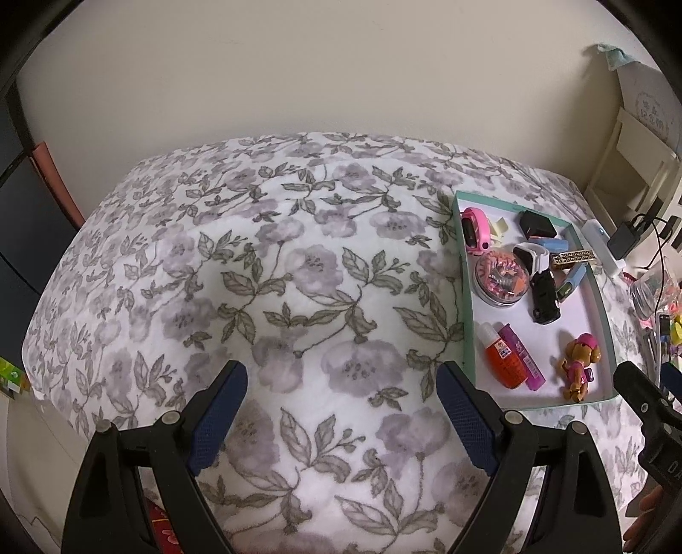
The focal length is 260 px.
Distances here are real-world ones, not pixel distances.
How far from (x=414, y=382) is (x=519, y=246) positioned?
0.22 metres

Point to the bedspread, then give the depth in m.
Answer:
[256, 277], 0.305 m

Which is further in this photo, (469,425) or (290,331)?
(290,331)

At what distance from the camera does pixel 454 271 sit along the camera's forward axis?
0.30 meters

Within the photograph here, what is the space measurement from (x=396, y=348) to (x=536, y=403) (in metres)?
0.17

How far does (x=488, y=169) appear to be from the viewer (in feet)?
1.39

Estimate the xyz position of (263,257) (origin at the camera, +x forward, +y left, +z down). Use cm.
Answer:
(32.1, 9.7, -4.5)

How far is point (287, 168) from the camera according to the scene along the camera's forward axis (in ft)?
1.42

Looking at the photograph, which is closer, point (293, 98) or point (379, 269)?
point (379, 269)

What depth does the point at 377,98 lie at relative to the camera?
442 millimetres

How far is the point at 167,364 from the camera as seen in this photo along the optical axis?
0.809 ft

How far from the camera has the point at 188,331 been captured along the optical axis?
268mm

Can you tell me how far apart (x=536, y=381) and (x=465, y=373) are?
0.291 feet

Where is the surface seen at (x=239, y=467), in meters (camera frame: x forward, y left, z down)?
(0.191, 0.093, 0.162)

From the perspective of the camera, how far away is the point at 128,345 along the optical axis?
257 mm

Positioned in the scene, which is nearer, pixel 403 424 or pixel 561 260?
pixel 403 424

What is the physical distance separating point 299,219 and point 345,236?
0.07m

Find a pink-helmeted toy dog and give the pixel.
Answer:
[581, 360]

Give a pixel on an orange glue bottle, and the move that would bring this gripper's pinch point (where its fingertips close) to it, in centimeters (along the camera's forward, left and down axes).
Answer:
(503, 362), offset (8.2, -15.9, 3.3)

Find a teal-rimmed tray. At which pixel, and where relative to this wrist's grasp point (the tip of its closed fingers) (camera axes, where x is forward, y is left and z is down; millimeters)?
(469, 322), offset (106, -128, -5)

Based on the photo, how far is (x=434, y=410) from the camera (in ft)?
0.71
